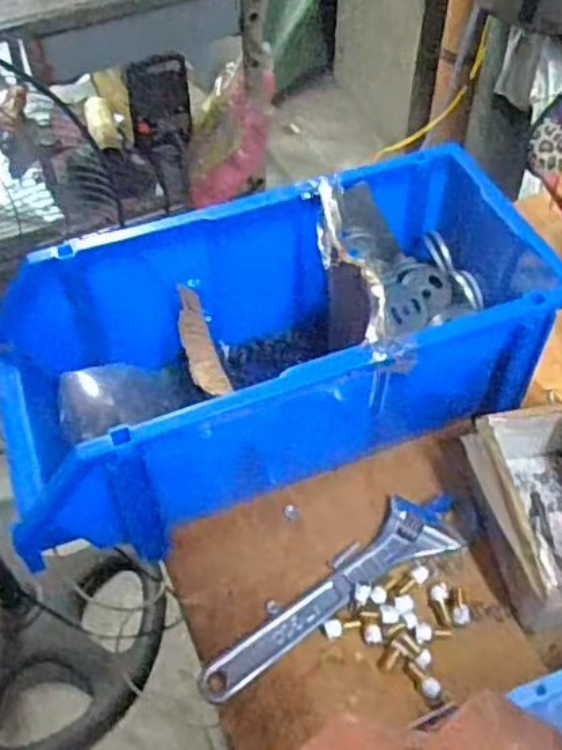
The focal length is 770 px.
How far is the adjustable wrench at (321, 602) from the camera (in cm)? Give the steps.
Edges: (204, 670), (448, 510)
Actual size parallel to the image plane: about 22.7 cm
Apparent size = sqrt((448 - 204)^2 + (670 - 510)^2) = 292 px
Distance from the camera = focal length * actual size / apparent size = 770 * 22.7 / 292 = 59.9 cm
